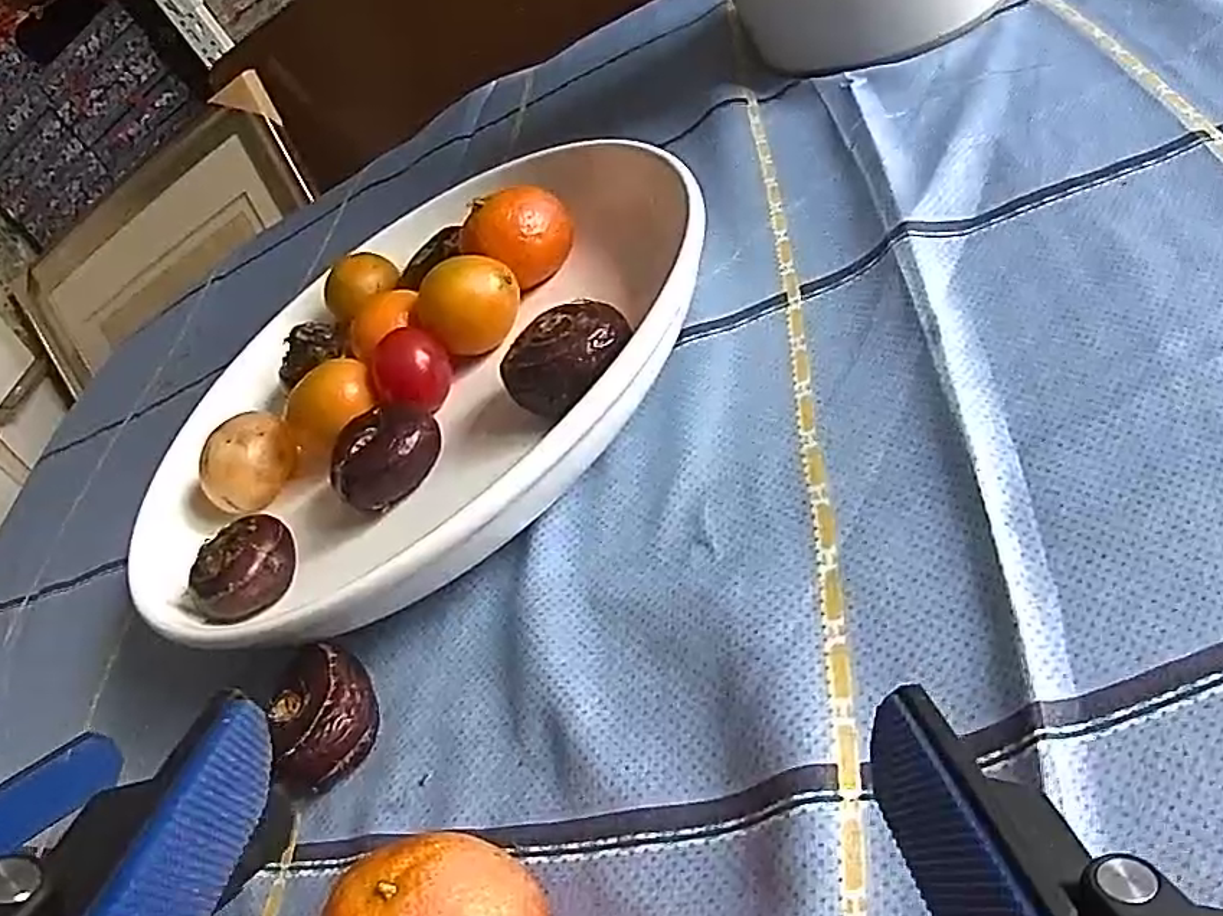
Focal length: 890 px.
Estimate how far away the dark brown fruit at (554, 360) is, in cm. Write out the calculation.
Physical span ≈ 4.1 cm
Opposite edges: (518, 404), (603, 302)
Span in the image = √((603 - 518)² + (404 - 302)²) = 133 px
Distance = focal length · physical span / span in the image = 890 · 4.1 / 133 = 27.4 cm
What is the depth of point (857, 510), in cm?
20.3
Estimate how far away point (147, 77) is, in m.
1.257
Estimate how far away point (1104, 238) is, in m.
0.213
